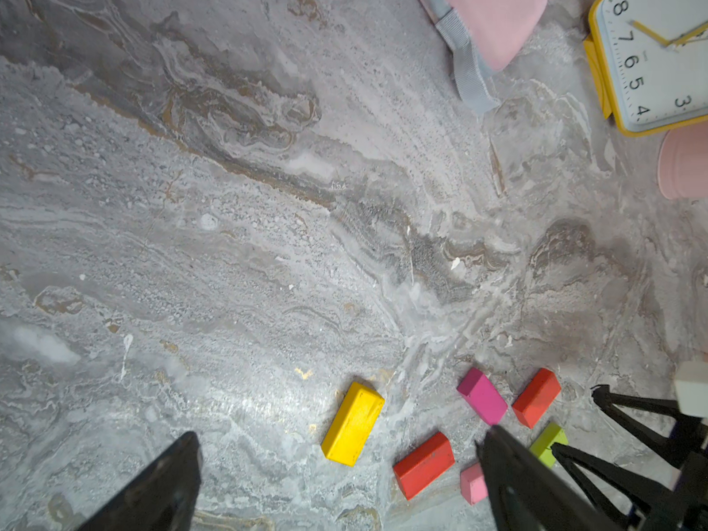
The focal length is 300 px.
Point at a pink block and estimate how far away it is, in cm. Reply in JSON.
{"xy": [481, 395], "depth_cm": 29.7}
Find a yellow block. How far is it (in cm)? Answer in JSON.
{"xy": [342, 445], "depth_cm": 24.3}
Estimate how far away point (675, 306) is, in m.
0.464
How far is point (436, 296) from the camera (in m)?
0.278
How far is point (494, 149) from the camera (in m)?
0.282
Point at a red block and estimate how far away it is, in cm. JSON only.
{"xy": [428, 461], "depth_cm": 28.3}
